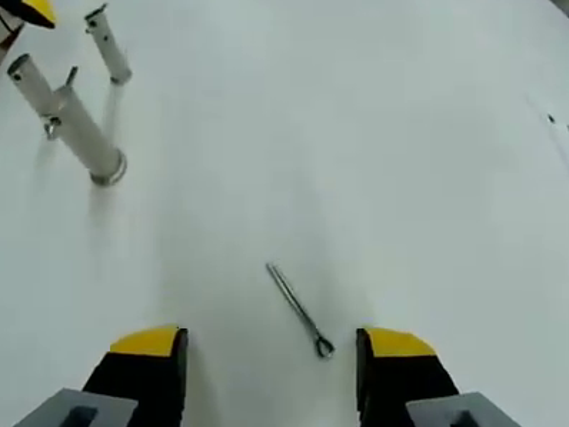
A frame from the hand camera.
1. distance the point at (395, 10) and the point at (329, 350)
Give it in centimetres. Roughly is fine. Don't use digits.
thirty-one centimetres
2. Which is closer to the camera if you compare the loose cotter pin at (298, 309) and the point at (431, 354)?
the point at (431, 354)
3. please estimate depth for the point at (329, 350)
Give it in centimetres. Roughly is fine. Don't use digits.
thirteen centimetres
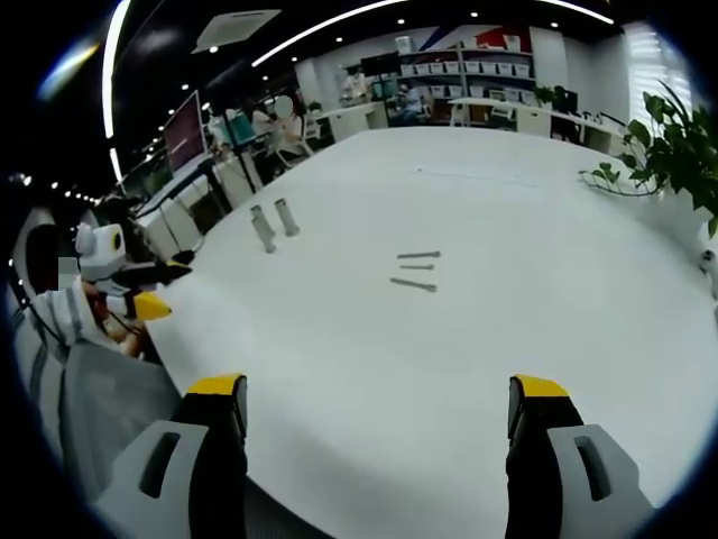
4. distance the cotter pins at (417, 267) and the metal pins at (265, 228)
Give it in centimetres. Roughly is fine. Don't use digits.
twenty-seven centimetres
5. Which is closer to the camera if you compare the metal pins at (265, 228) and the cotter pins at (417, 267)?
the cotter pins
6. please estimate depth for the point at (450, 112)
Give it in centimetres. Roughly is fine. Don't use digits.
three hundred eighty-nine centimetres
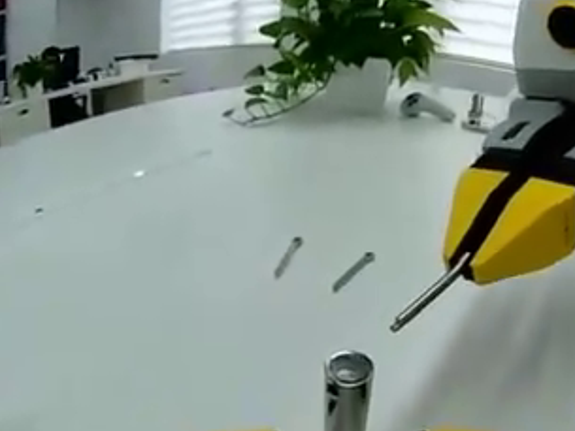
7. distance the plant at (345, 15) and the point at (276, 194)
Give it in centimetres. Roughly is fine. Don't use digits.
fifty-one centimetres
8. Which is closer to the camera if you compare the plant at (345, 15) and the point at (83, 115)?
the plant at (345, 15)
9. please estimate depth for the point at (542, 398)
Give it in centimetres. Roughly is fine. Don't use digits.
fifteen centimetres
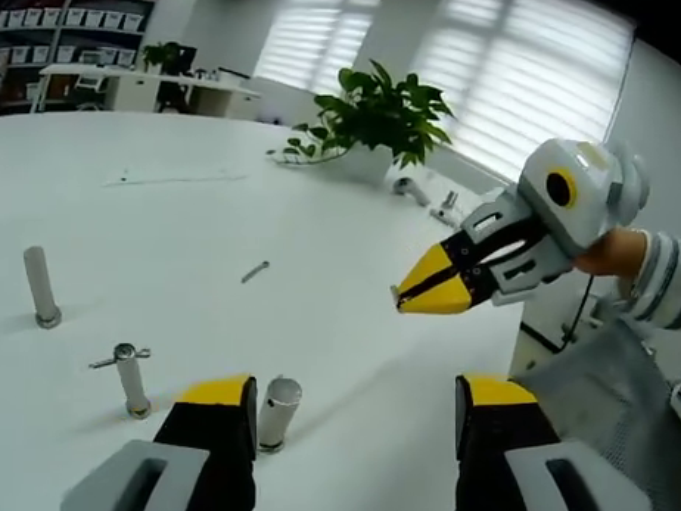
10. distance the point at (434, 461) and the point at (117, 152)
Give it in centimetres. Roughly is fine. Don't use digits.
seventy centimetres
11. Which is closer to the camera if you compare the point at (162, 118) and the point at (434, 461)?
the point at (434, 461)
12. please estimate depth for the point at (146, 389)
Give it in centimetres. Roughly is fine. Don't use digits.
eighteen centimetres
